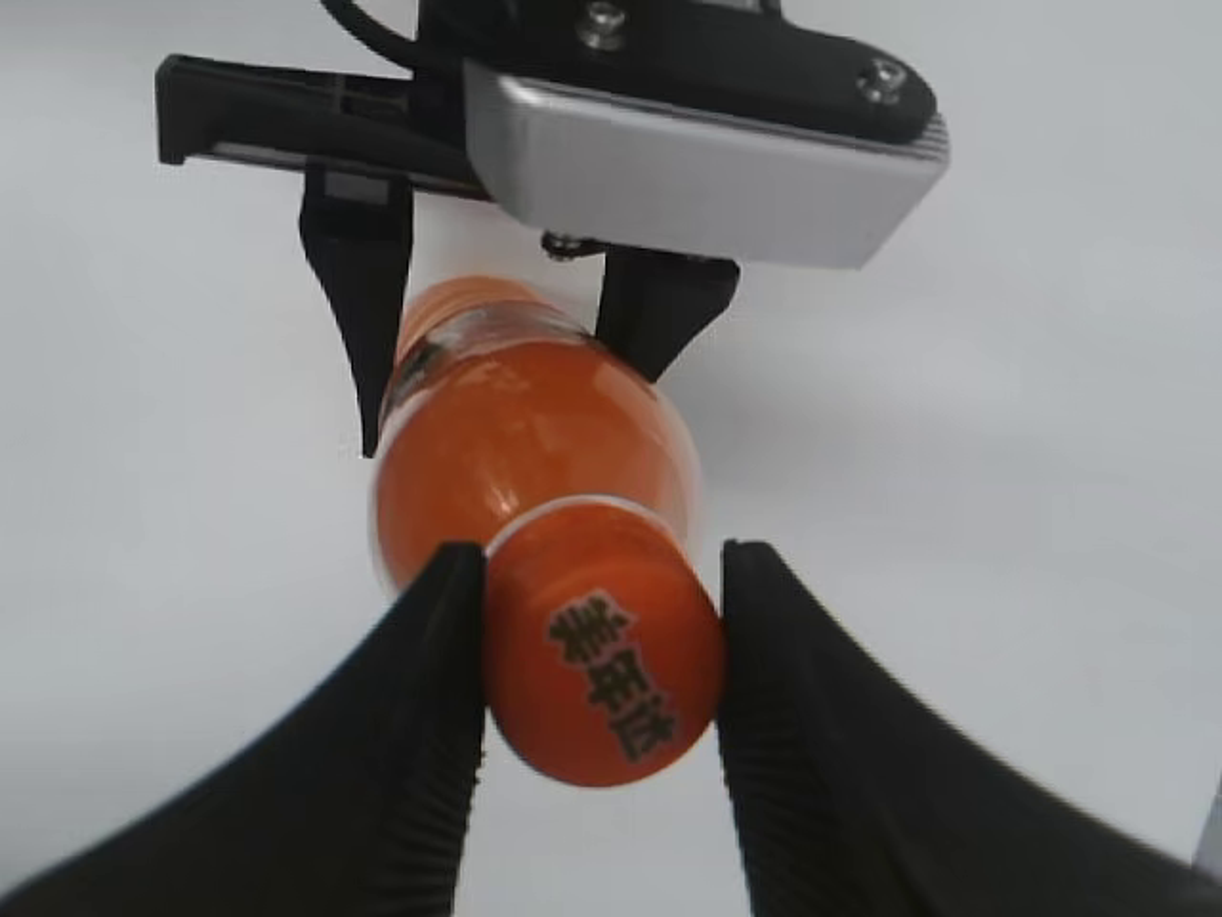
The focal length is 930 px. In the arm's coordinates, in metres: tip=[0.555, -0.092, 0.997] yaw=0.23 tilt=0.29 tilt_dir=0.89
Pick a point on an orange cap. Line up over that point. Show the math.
Orange cap: at (602, 669)
Where the gripper would land: (606, 620)
Error right in the image: about -0.003 m
Error up in the image: about 0.000 m
Image right, in the arm's axes = (cos(yaw), sin(yaw)) = (cos(0.23), sin(0.23)) = (0.974, 0.228)
Image up, in the arm's axes = (-sin(yaw), cos(yaw)) = (-0.228, 0.974)
Move = error right * image right + error up * image up = -0.003 * (0.974, 0.228) + 0.000 * (-0.228, 0.974) = (-0.003, -0.001) m
New position = tip + move = (0.555, -0.092) + (-0.003, -0.001) = (0.552, -0.093) m
Distance to move = sqrt((-0.003)^2 + (-0.001)^2) = 0.003 m
Lined up before moving (within 0.02 m)? 0.003 < 0.02, so yes
